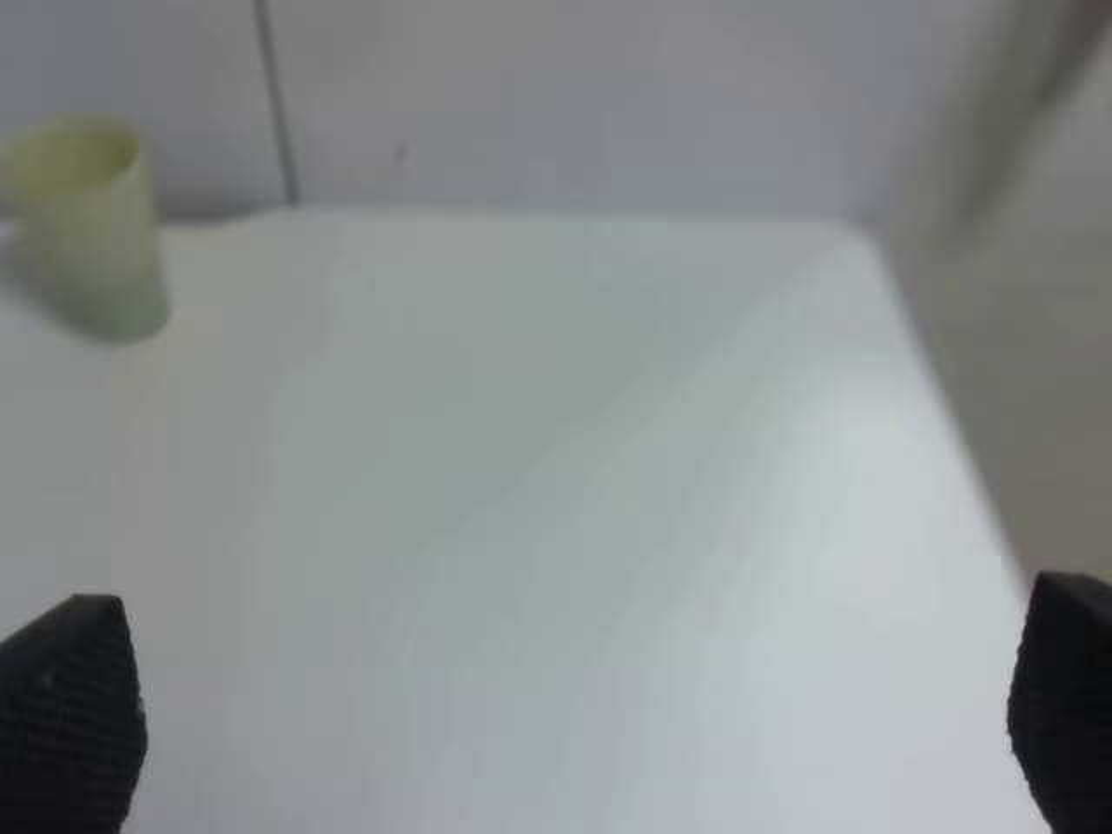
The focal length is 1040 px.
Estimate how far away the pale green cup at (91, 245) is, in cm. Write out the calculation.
True span ≈ 12.2 cm
Opposite edges: (58, 122), (117, 338)
Apparent span = √((117 - 58)² + (338 - 122)²) = 224 px
Depth = focal length · true span / apparent span = 1040 · 12.2 / 224 = 56.6 cm
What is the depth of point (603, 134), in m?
0.657
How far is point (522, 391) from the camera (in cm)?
60.2
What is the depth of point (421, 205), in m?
0.692
